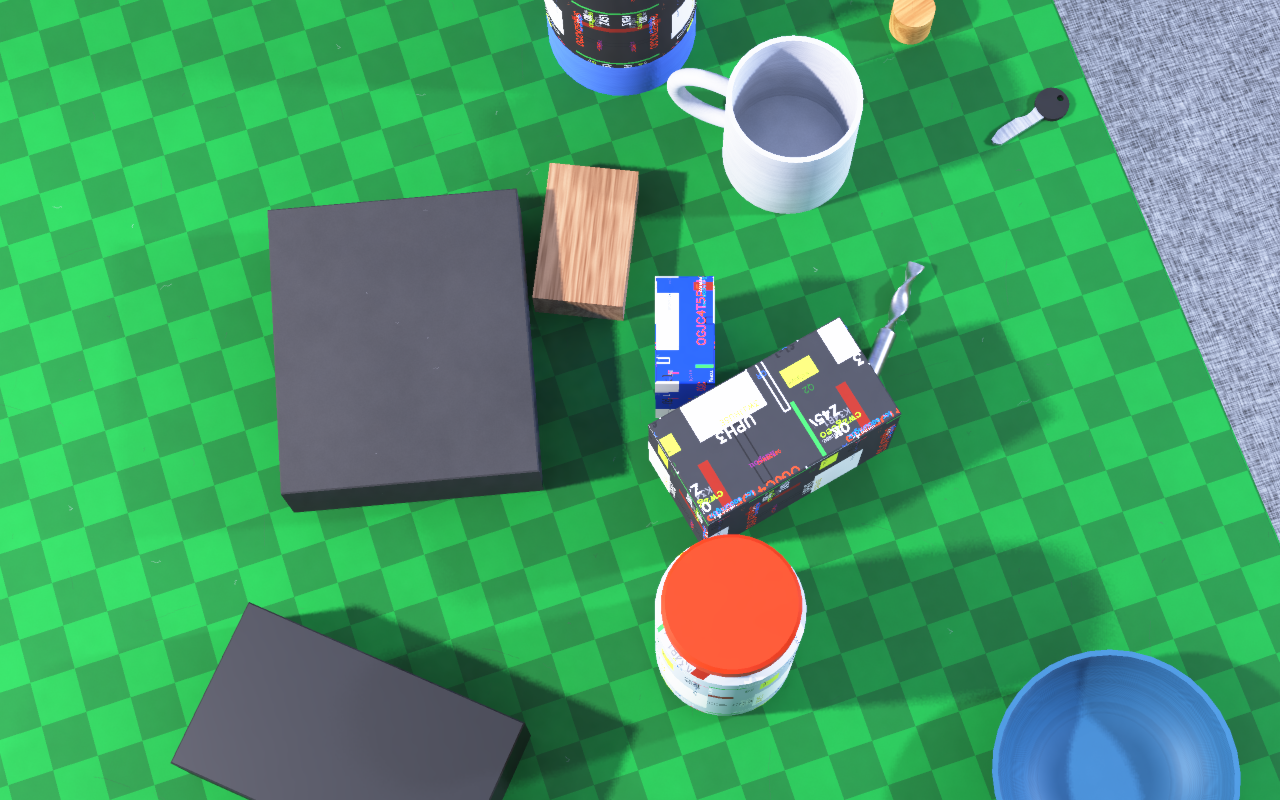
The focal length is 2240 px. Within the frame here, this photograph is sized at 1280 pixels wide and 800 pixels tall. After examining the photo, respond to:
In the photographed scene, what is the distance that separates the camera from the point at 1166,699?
47.50 inches

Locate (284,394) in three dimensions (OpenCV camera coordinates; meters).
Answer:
(-0.195, -0.003, 1.227)

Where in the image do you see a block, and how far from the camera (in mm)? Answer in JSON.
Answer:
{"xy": [586, 241], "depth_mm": 1270}

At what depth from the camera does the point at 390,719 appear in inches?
46.01

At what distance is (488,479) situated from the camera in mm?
1222

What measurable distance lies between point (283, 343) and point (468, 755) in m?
0.251

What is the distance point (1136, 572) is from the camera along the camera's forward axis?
1.243 meters

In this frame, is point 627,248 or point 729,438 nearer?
point 729,438

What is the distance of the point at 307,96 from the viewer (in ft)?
4.344

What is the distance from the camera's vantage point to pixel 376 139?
131.6cm

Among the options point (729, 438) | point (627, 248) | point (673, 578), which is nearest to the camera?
point (673, 578)

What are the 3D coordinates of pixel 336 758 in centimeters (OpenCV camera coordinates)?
(-15.8, 18.6, 116.3)

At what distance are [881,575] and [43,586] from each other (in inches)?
18.36

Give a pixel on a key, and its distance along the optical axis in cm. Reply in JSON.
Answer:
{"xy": [1041, 111], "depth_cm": 131.3}

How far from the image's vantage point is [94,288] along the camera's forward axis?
4.243 feet

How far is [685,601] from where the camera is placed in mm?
1101

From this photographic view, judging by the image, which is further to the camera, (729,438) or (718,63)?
(718,63)

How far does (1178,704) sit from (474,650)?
0.383 meters

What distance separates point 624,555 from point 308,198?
28.2 cm
